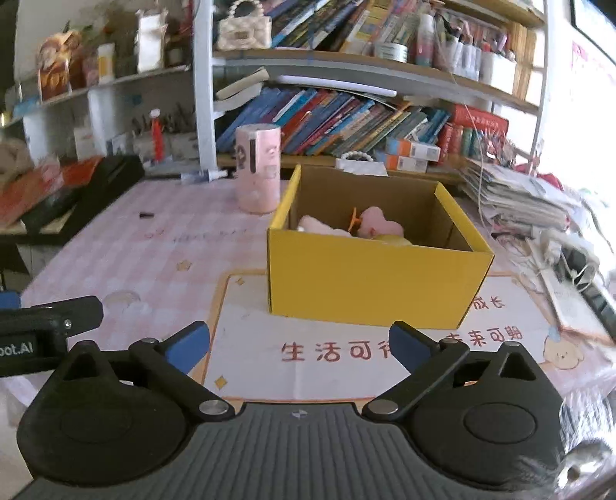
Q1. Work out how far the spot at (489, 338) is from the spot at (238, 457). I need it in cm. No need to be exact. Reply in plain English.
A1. My estimate is 38 cm.

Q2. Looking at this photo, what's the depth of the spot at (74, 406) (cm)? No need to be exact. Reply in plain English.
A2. That's 4 cm.

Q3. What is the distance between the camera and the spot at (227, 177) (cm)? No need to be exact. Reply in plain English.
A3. The depth is 72 cm.

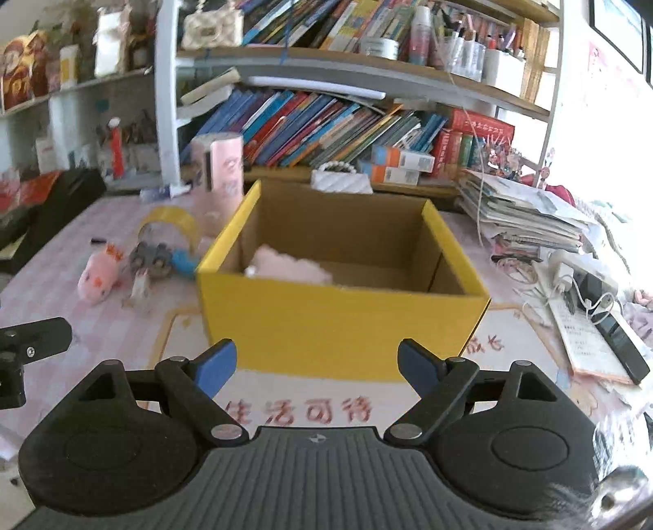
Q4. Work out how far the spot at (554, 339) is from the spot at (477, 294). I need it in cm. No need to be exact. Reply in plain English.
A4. My estimate is 25 cm.

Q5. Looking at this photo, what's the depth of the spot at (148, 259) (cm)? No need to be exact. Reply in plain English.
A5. That's 36 cm.

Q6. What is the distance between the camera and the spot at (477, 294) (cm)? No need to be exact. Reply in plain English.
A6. The depth is 24 cm.

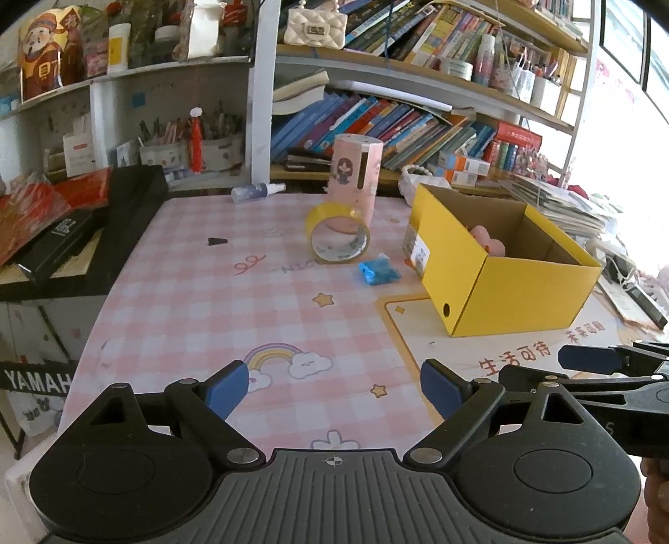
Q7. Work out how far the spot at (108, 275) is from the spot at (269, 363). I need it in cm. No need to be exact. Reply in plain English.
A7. My estimate is 30 cm.

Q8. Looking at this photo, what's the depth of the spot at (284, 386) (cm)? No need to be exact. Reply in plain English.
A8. That's 29 cm.

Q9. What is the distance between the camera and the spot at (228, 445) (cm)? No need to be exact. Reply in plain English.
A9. The depth is 6 cm.

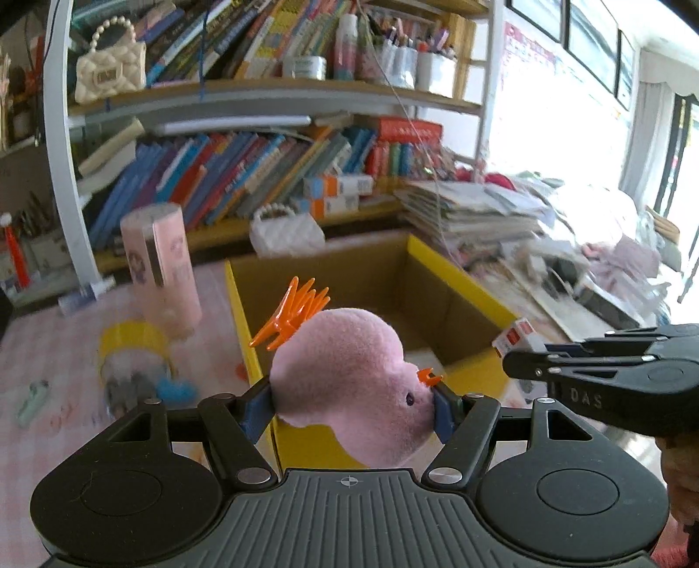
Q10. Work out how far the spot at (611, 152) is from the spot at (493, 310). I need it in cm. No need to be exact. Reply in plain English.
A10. My estimate is 289 cm.

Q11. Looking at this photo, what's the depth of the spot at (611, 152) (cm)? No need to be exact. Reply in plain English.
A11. That's 189 cm.

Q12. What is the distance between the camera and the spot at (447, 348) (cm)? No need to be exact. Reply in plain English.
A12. The depth is 39 cm.

